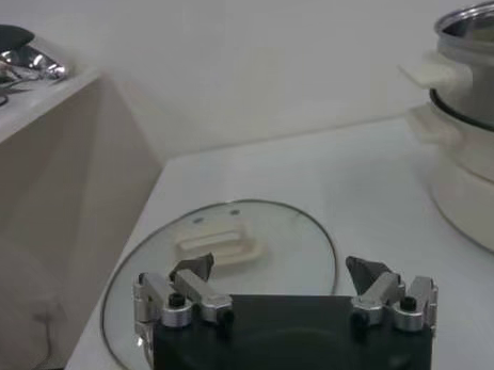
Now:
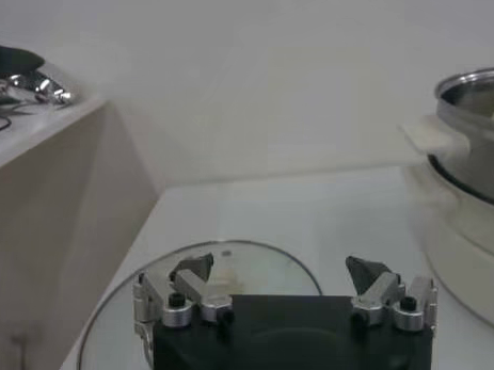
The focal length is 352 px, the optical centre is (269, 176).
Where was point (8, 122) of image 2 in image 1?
[5, 98]
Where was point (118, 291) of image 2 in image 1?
[130, 258]
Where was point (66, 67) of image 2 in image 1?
[58, 43]
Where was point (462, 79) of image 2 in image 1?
[463, 14]
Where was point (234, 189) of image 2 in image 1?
[237, 153]
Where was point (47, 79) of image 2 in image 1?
[39, 54]
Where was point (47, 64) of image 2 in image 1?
[37, 39]
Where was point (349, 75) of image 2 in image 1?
[345, 26]
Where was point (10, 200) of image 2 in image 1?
[17, 183]
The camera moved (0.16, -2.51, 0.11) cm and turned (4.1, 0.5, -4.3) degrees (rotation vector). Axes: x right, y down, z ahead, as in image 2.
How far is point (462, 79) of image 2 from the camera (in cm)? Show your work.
Match in image 1: (463, 14)
Lens distortion: small
With the camera's turn undone = (463, 14) rotated by (-4.1, -0.5, 4.3) degrees = (464, 58)
Parallax in y = 58 - 79 = -21 px
Pixels from centre = 58 - 176 = -118 px
Depth = (focal length * move down - pixels from centre * move ahead) / parallax = (352 * (-2.51) - (-118) * 0.11) / (-21) = (-883.52 - (-12.98)) / (-21) = -870.54 / (-21) = 41.5 cm
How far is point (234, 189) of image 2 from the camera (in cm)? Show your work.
Match in image 1: (237, 153)
Lens distortion: small
With the camera's turn undone = (237, 153) rotated by (-4.1, -0.5, 4.3) degrees = (235, 176)
Parallax in y = 176 - 189 = -13 px
Pixels from centre = 176 - 176 = 0 px
Depth = (focal length * move down - pixels from centre * move ahead) / parallax = (352 * (-2.51) - 0 * 0.11) / (-13) = (-883.52 - 0) / (-13) = -883.52 / (-13) = 68.0 cm
